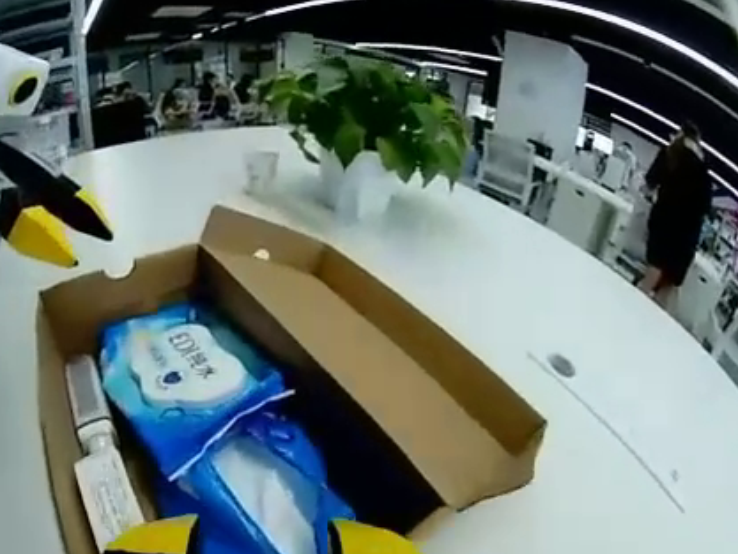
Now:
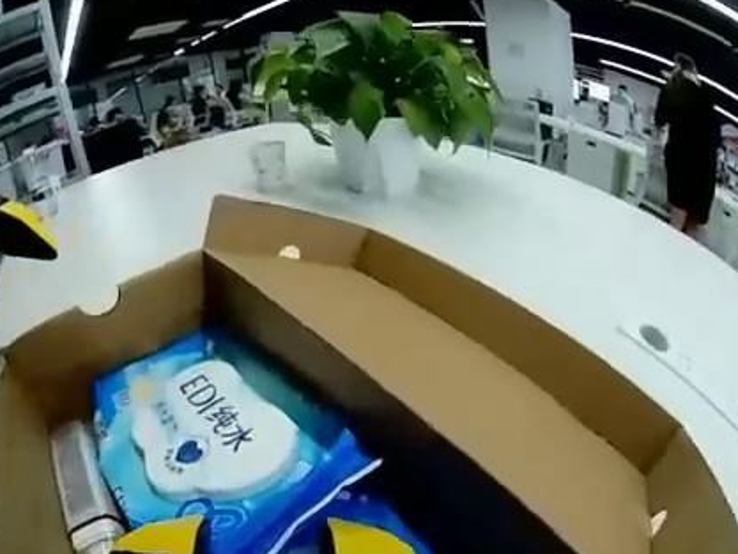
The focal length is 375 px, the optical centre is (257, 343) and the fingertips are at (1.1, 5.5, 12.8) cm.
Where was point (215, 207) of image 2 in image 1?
[212, 214]
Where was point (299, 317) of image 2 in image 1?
[262, 303]
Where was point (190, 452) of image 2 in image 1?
[173, 377]
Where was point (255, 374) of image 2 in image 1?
[223, 334]
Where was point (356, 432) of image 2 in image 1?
[283, 374]
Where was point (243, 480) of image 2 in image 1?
[206, 397]
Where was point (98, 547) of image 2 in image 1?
[97, 439]
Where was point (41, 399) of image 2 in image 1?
[61, 335]
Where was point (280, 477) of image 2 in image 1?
[231, 397]
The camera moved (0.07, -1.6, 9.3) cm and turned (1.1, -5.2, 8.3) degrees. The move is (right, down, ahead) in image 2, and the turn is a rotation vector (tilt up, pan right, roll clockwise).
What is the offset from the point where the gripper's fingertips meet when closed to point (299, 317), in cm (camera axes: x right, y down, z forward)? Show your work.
In image 1: (262, 303)
Lens distortion: too large to triangulate
Depth ≈ 16.7 cm
Right of the camera = (x - centre x) * depth / focal length = (299 - 257) * 16.7 / 375 = 1.9 cm
Down from the camera = (y - centre y) * depth / focal length = (317 - 343) * 16.7 / 375 = -1.2 cm
From the fingertips = (right, down, depth) - fingertips = (1.9, -1.2, 16.7) - (1.1, 5.5, 12.8) = (0.8, -6.7, 3.9) cm
Is that point where the fingertips would close? no
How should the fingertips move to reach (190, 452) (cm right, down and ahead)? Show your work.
In image 1: (173, 377)
Lens distortion: small
Without the rotation = (173, 377) rotated by (-1.1, 5.2, -8.3) degrees = (214, 393)
Shift in y = 393 - 452 = -59 px
Pixels from centre = 393 - 343 = 50 px
Depth = (focal length * move down - pixels from centre * move ahead) / shift = (375 * (-1.6) - 50 * 9.3) / (-59) = (-600 - 465) / (-59) = -1065 / (-59) = 18.1 cm
Right of the camera ≈ -3.4 cm
Down from the camera ≈ 5.4 cm
From the fingertips = (right, down, depth) - fingertips = (-3.4, 5.4, 18.1) - (1.1, 5.5, 12.8) = (-4.5, -0.1, 5.3) cm
Is that point where the fingertips would close? no
